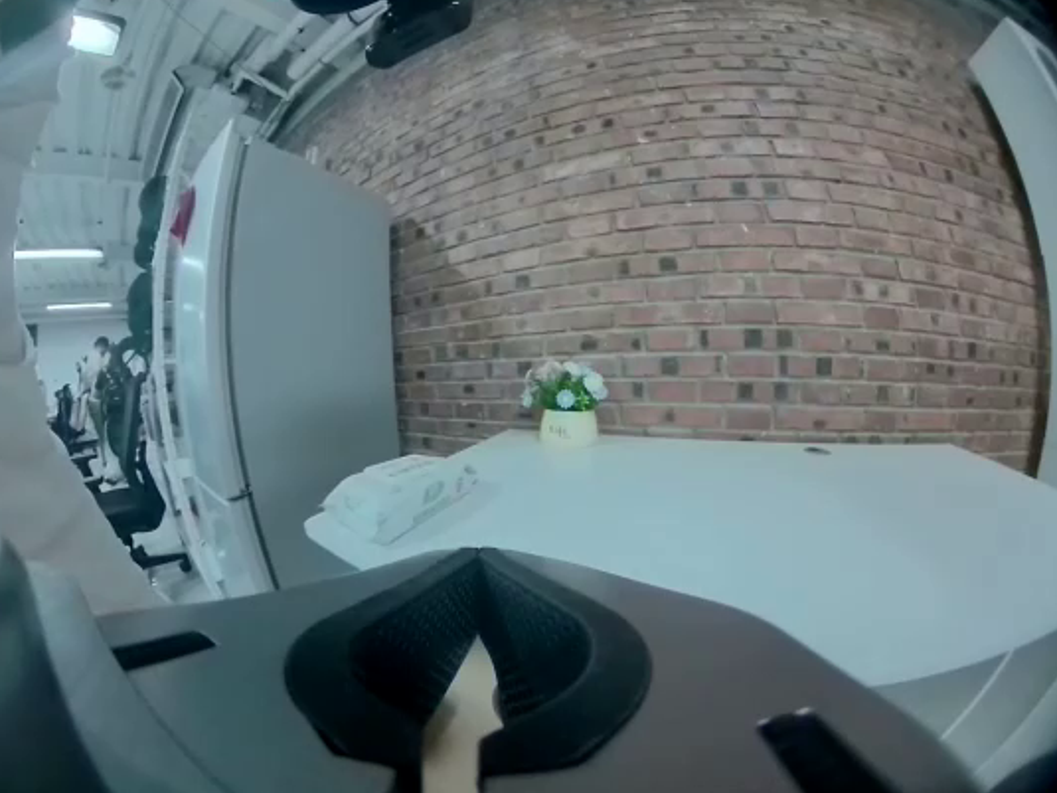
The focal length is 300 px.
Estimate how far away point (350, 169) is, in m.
0.964
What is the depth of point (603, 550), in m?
0.262
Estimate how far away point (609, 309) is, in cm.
65.2
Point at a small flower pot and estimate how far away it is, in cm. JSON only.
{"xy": [560, 428], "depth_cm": 60.2}
